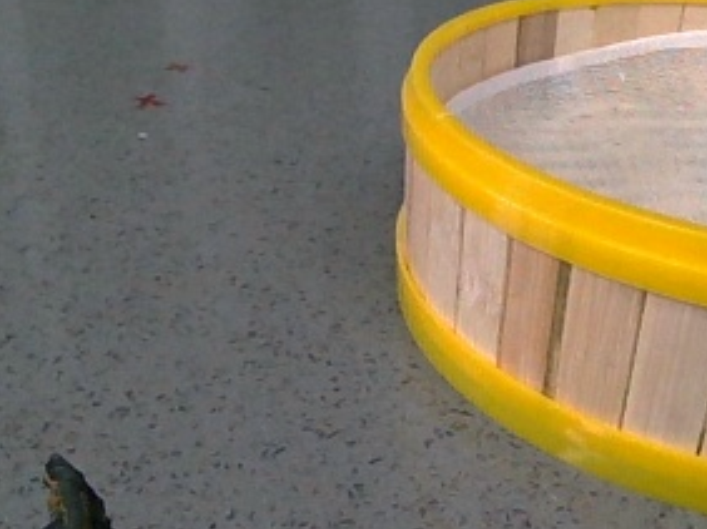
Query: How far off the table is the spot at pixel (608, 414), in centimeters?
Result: It's 1.8 cm up.
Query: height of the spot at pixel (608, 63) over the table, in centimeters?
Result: It's 4.2 cm up.
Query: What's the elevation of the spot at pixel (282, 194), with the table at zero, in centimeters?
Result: It's 0.0 cm up.
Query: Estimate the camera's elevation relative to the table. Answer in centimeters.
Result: The camera is at 14.9 cm.
